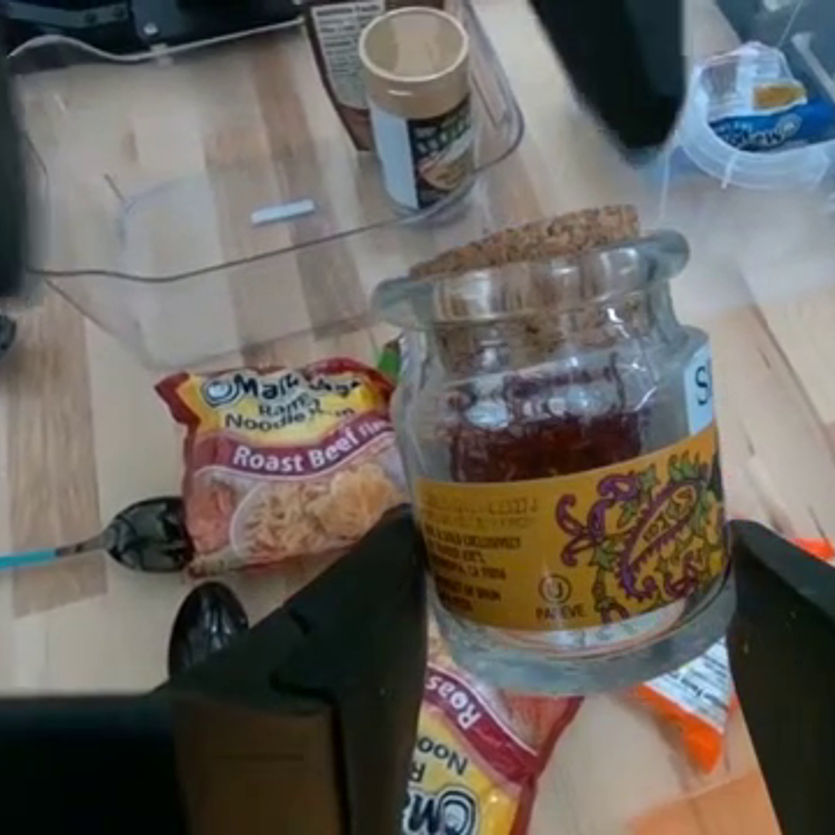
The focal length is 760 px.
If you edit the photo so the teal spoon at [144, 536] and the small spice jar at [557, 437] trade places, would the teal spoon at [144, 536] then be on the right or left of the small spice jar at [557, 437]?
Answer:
Right
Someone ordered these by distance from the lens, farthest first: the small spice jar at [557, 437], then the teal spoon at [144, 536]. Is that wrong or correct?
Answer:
Wrong
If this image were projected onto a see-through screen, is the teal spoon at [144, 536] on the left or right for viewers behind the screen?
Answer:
Right
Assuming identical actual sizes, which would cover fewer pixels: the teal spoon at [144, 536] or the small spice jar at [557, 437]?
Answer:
The teal spoon
